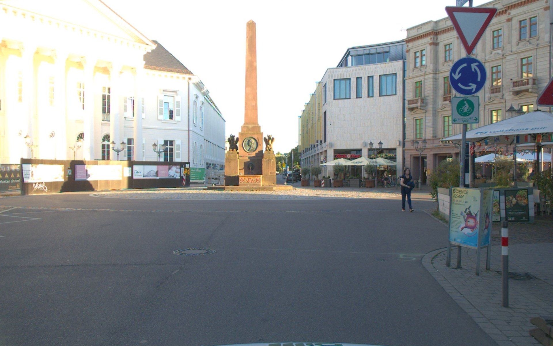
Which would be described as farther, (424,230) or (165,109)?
(165,109)

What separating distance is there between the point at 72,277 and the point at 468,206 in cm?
1096

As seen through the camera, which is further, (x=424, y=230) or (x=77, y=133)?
(x=77, y=133)

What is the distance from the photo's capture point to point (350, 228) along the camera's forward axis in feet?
41.0

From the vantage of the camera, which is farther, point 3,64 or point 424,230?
point 3,64

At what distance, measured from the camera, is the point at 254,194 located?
26.0m

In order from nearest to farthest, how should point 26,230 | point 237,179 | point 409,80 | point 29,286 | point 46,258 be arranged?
1. point 29,286
2. point 46,258
3. point 26,230
4. point 237,179
5. point 409,80

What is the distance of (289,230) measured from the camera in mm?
11869

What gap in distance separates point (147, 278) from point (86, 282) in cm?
79

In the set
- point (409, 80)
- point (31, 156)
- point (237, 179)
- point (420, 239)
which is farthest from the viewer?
point (409, 80)

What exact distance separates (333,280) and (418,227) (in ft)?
23.7

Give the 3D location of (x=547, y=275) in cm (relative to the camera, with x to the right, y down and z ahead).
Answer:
(411, 155, 718)

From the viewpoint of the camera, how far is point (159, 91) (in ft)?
188

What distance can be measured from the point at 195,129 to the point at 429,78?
100.0ft

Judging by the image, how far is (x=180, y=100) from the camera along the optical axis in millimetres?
58465

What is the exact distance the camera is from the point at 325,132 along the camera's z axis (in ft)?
209

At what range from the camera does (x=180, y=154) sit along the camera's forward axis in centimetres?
5844

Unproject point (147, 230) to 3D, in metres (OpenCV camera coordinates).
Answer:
(-3.36, 1.45, 11.65)

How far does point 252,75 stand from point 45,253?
26218 millimetres

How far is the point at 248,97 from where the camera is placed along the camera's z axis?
3347 cm

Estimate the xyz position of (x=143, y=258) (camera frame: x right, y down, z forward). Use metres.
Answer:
(-2.34, 1.42, 7.88)

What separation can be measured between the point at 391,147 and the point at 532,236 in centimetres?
4655

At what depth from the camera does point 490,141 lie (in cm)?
1459
